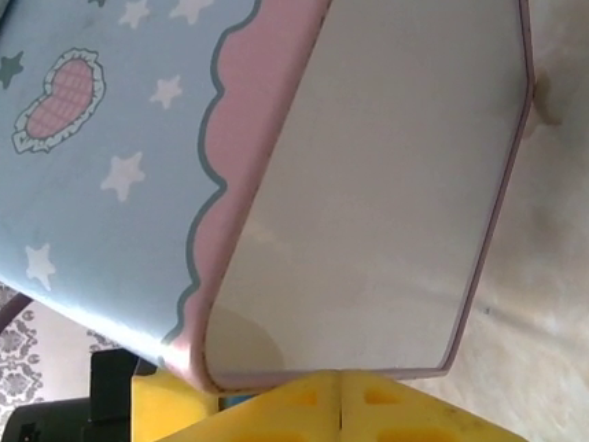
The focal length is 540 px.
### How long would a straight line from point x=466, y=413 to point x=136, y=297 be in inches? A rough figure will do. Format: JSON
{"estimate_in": 2}

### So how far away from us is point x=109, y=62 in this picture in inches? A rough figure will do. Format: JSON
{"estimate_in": 3}

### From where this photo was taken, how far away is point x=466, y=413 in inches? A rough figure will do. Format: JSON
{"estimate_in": 3}

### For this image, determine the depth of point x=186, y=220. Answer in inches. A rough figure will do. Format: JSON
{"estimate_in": 3}

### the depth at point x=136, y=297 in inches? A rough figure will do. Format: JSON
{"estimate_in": 3}

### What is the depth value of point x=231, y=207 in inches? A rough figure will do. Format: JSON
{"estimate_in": 3}

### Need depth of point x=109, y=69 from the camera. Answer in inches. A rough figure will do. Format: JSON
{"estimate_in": 3}

